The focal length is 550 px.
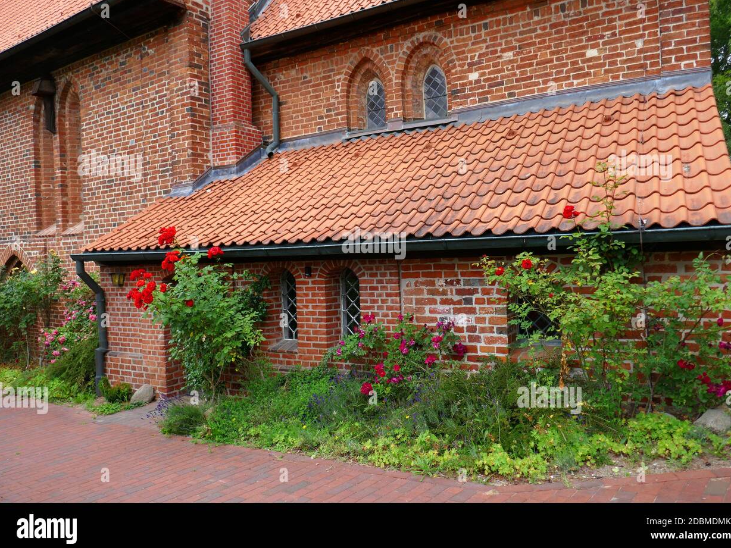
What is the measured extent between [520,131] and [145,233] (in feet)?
19.6

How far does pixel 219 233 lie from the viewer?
7.85m

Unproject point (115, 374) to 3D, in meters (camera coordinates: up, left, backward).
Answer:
(-1.71, 4.26, -9.42)

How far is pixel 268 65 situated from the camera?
10.4 m

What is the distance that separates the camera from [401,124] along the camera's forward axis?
29.6 feet

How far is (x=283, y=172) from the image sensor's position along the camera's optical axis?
9303 millimetres

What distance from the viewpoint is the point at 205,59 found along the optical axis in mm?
10183

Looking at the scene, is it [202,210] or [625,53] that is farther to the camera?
[202,210]

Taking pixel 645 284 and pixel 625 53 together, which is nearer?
pixel 645 284

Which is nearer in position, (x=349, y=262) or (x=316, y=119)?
(x=349, y=262)

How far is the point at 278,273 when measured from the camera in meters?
8.06

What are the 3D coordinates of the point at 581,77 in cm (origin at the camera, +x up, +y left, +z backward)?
(267, -294, -742)

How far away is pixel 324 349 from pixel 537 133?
3996mm

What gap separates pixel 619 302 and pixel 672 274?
781mm

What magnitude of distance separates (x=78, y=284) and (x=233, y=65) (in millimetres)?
5421

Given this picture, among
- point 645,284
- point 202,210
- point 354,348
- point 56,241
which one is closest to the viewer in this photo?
point 645,284

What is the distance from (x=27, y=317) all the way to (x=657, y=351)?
11.8 meters

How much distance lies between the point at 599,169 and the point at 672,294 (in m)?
1.45

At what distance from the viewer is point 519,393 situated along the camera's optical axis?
17.8 ft

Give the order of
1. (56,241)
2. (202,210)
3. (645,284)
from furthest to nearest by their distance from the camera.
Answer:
(56,241) → (202,210) → (645,284)

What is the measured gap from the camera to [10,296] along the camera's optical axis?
11.8 metres

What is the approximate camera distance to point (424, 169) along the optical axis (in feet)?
24.4

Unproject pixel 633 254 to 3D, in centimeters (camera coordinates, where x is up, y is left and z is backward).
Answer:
(18, -256, -521)
